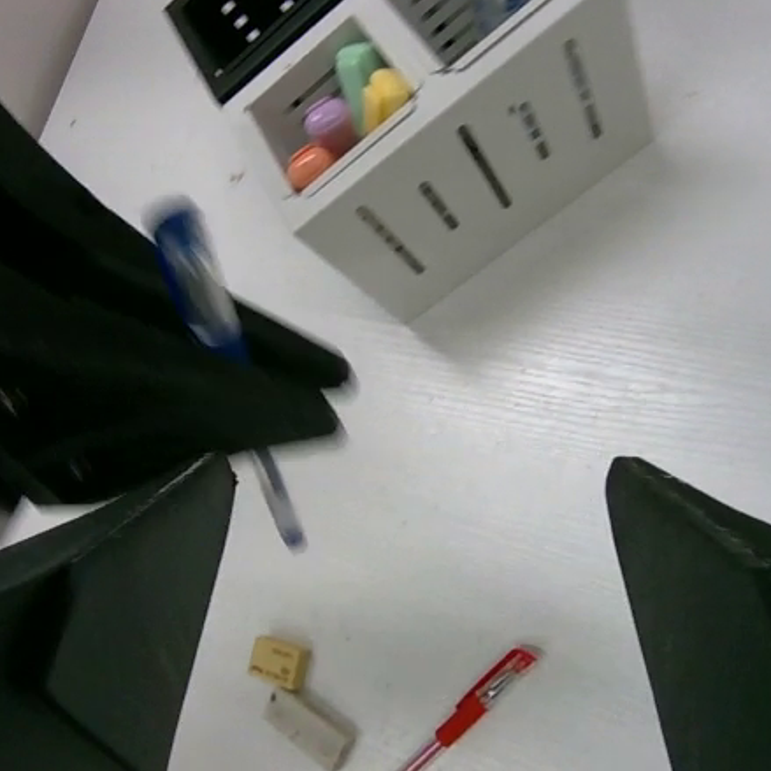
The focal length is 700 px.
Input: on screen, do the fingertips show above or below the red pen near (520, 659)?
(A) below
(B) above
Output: (B)
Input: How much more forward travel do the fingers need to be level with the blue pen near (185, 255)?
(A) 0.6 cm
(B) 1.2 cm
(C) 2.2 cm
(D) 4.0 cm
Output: (D)
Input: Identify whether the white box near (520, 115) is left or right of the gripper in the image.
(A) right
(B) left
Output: (A)
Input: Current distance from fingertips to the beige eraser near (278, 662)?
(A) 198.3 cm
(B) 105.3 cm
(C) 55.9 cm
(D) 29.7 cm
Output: (D)
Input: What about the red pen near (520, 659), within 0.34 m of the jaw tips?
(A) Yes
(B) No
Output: (A)
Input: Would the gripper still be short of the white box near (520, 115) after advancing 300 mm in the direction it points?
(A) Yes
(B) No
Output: (B)
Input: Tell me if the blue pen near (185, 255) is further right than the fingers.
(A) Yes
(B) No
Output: (B)
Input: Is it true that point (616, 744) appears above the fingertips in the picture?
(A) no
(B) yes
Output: (A)
